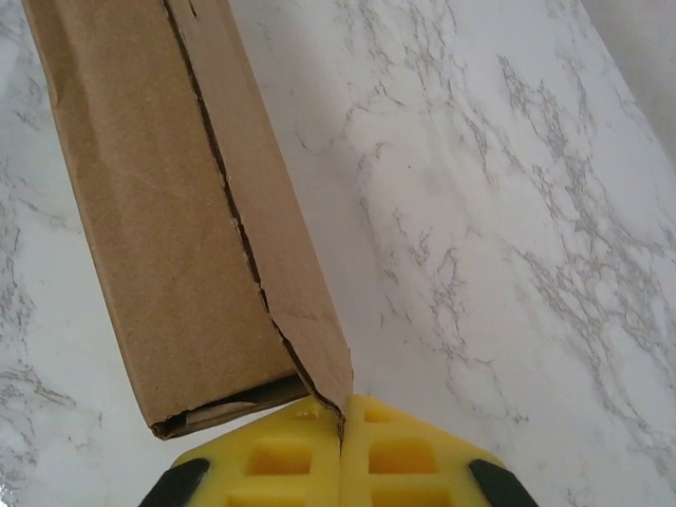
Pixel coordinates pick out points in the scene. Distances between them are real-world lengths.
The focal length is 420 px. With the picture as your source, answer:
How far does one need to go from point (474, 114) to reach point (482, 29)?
0.10 metres

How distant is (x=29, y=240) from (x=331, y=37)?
26.2 centimetres

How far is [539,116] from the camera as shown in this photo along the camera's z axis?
40.7cm

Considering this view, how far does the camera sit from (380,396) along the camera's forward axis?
0.937 feet

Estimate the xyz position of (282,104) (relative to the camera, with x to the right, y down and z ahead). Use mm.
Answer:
(-41, -114, 308)

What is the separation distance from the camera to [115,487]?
221mm

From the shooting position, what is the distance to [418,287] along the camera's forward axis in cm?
31.5

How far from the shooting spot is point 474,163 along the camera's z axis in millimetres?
363

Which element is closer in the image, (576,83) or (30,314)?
(30,314)

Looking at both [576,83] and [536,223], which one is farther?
[576,83]

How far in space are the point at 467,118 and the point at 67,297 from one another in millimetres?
336

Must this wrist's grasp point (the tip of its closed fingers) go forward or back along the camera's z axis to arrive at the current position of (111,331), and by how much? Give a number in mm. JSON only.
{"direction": "forward", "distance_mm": 143}

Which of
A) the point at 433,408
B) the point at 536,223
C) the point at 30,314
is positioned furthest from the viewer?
the point at 536,223

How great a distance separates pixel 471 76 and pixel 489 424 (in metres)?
0.30

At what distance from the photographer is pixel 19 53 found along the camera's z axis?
251 mm

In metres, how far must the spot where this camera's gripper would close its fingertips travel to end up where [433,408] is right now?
0.23

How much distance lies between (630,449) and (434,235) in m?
0.26

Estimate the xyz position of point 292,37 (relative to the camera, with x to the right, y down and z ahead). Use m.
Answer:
(-0.036, -0.172, 0.324)

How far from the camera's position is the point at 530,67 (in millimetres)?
419

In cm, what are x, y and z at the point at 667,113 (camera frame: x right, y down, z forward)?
(37.8, -16.5, 47.3)

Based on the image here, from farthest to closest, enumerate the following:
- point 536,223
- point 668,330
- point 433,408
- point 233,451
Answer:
1. point 668,330
2. point 536,223
3. point 433,408
4. point 233,451

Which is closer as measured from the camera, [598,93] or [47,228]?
[47,228]

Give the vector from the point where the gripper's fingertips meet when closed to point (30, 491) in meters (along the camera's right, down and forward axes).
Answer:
(-0.156, 0.082, 0.115)

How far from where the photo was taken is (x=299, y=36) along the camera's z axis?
12.88 inches

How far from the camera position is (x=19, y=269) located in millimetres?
227

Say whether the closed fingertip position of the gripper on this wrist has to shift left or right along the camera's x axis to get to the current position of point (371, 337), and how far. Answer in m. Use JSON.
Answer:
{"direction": "right", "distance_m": 0.023}

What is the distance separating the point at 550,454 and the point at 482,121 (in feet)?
0.94
